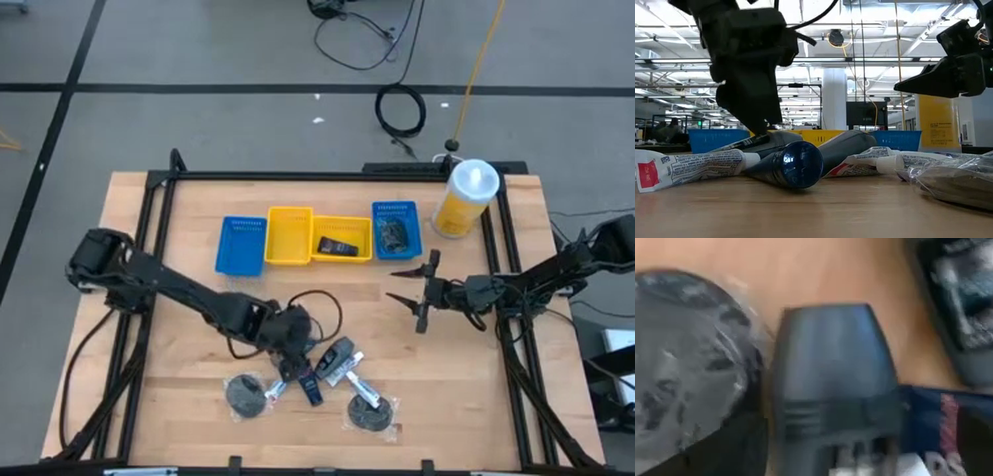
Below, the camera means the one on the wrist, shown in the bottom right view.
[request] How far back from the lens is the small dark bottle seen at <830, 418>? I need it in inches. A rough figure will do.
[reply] 4 inches
